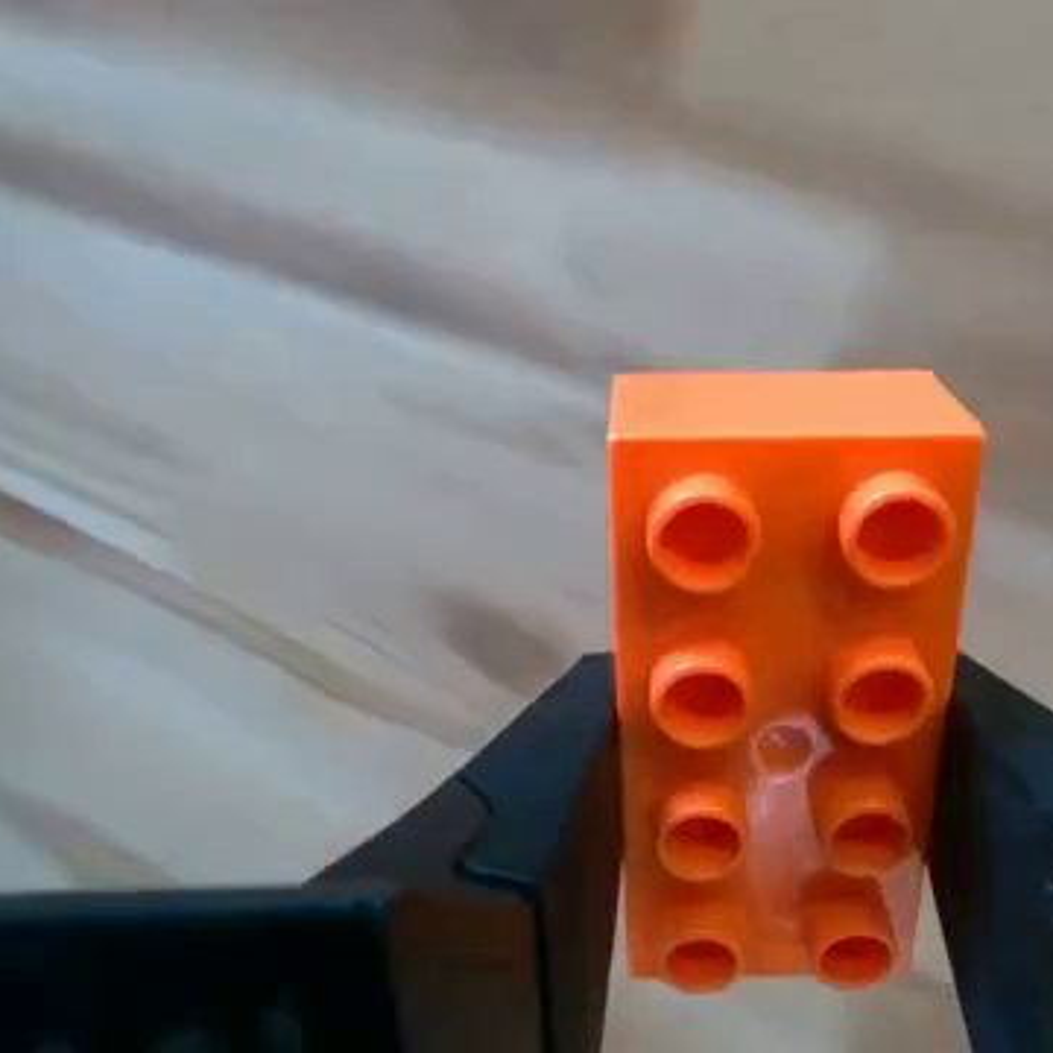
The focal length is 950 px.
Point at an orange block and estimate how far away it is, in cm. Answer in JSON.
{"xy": [791, 478], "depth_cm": 7.9}
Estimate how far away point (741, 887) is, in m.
0.094
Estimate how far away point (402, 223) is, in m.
0.215
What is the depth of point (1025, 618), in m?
0.173
